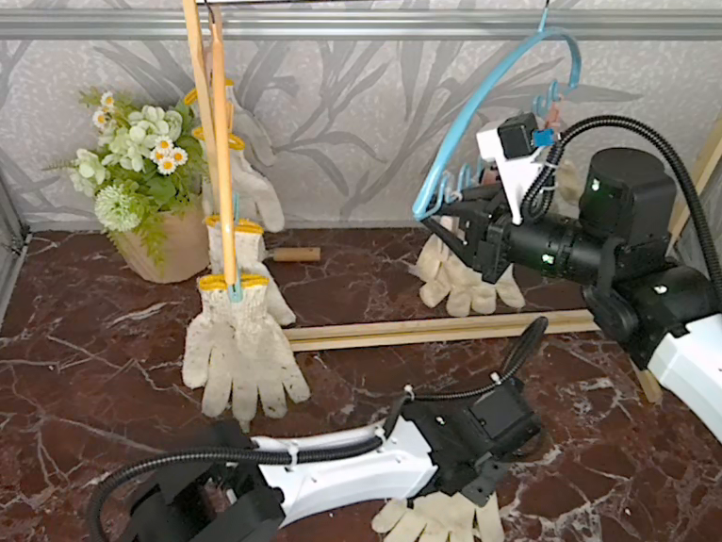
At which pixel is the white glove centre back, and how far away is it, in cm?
(243, 123), 97.6 cm
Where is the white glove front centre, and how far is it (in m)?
(249, 185), 0.899 m
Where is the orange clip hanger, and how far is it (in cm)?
(221, 65), 65.9 cm
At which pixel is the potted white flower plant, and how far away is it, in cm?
(140, 167), 89.1 cm
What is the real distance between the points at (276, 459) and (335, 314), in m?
0.585
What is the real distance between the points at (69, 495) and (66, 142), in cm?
56.0
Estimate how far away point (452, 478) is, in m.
0.633
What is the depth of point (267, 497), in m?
0.498
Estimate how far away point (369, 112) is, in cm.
110.4
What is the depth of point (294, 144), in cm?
115.3
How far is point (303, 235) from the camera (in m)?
1.228
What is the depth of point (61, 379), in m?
1.031
